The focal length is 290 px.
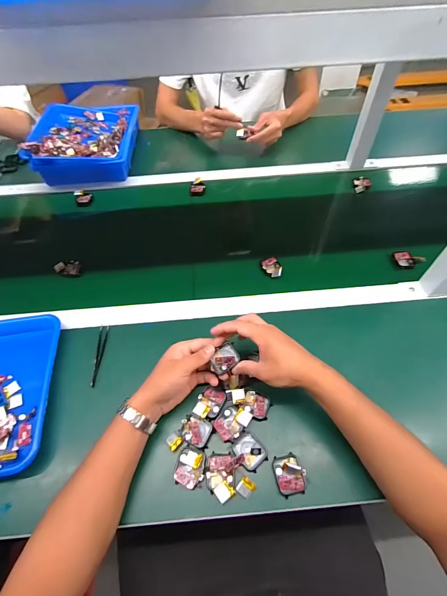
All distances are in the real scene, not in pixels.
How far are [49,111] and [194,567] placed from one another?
1155mm

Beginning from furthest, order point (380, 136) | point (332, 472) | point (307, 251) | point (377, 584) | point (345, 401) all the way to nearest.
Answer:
1. point (380, 136)
2. point (307, 251)
3. point (377, 584)
4. point (332, 472)
5. point (345, 401)

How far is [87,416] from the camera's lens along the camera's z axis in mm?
486

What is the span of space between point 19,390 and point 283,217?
3.662ft

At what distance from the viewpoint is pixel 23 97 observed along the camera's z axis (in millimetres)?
916

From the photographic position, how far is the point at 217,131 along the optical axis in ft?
2.650

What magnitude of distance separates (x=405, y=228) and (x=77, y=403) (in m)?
1.051

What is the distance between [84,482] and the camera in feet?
1.144

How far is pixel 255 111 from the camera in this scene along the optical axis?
994mm

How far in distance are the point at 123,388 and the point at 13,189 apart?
2.076ft

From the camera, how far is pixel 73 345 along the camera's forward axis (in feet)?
1.628

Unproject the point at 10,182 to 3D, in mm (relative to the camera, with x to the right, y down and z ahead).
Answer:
(-623, -337, 856)

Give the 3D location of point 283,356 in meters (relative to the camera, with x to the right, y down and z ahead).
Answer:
(0.077, 0.076, 0.377)

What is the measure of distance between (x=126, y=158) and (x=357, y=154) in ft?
1.979

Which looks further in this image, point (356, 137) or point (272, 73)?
point (272, 73)

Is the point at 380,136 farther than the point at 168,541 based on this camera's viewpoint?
Yes

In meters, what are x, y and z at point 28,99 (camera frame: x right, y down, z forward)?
(-0.618, -0.630, 0.929)

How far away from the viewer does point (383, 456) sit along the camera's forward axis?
33.4 cm

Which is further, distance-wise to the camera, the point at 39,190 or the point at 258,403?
the point at 39,190

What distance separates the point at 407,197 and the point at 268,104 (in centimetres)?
54.7

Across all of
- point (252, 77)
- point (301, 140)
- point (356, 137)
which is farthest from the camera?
point (301, 140)

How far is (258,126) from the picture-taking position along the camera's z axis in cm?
79.7

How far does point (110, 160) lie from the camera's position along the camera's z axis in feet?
2.448
